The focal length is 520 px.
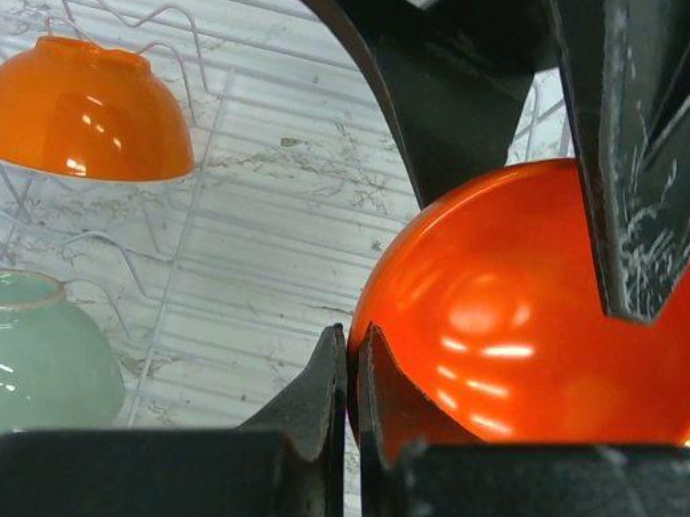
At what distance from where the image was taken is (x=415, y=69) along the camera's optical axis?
18.1 centimetres

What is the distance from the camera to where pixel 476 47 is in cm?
18.9

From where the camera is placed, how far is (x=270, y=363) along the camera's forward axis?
1.168 ft

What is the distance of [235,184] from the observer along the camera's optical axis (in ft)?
1.248

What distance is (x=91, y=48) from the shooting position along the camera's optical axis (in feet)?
0.946

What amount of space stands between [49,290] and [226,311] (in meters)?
0.116

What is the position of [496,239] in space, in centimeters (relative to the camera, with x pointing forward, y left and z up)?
(16.2, -4.8, 0.6)

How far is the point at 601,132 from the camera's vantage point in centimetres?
10.1

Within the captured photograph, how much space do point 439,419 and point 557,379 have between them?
10.8cm

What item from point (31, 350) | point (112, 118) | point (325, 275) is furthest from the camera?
point (325, 275)

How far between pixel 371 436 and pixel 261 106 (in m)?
0.355

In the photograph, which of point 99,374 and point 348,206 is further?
point 348,206

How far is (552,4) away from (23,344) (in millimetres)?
254

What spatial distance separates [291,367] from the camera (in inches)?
14.02

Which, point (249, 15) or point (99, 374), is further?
point (249, 15)

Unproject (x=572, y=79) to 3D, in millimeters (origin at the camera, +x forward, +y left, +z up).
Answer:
(102, -45, 36)

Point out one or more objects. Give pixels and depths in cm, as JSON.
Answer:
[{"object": "pale green bowl", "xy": [8, 366], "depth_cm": 23.7}]

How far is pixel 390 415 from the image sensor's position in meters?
0.083
